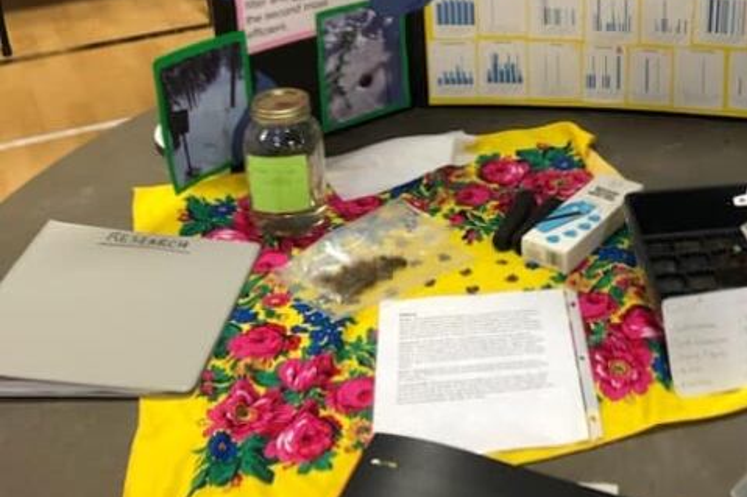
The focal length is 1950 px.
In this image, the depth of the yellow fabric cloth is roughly 1.87 meters.
